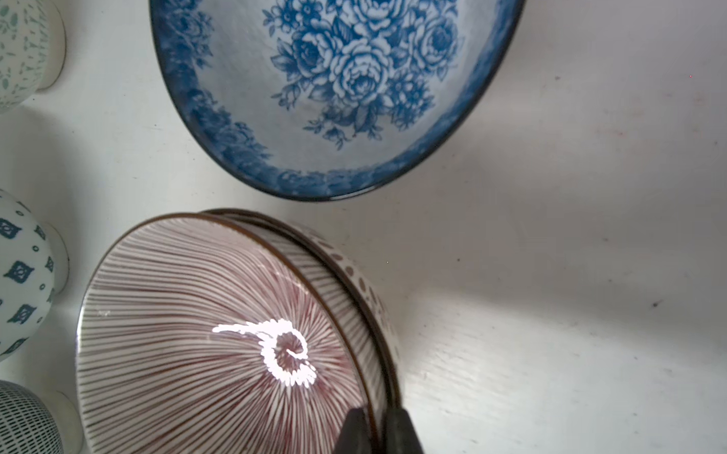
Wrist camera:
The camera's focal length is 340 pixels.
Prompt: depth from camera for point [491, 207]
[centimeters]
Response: about 13.5 cm

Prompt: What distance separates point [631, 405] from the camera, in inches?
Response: about 4.9 in

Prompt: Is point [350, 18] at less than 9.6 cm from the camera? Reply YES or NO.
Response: NO

